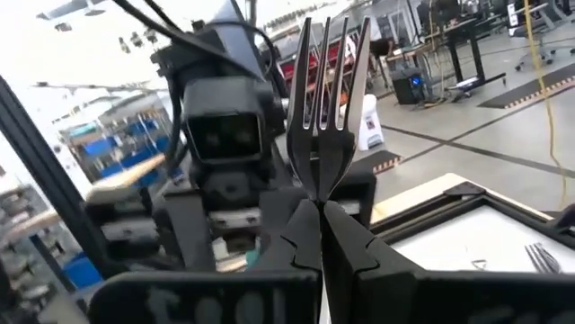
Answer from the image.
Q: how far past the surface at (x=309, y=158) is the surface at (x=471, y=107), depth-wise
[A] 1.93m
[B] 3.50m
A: B
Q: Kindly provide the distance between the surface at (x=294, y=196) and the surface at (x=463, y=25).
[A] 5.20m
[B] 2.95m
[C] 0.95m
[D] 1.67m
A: A
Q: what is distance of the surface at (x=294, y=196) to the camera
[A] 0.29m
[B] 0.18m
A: B
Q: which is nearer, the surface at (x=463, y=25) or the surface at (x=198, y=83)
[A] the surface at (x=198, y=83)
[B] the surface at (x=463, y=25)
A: A
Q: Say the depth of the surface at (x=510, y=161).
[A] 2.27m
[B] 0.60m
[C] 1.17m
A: A
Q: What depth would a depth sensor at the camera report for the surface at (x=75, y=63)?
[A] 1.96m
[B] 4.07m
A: B
